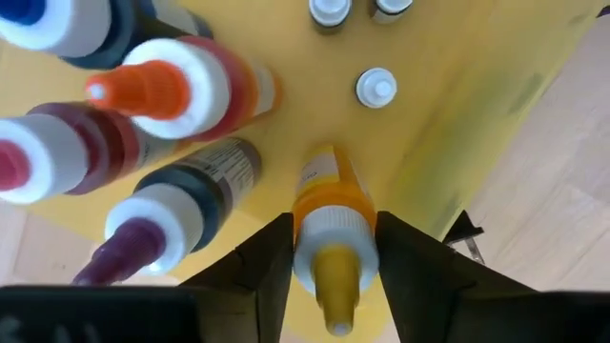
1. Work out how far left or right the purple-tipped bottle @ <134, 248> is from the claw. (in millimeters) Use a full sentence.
To line the gripper up with the purple-tipped bottle @ <134, 248>, it needs to move 59 millimeters to the left.
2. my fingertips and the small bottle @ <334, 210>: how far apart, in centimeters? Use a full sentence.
The distance from the fingertips to the small bottle @ <334, 210> is 1.6 centimeters.
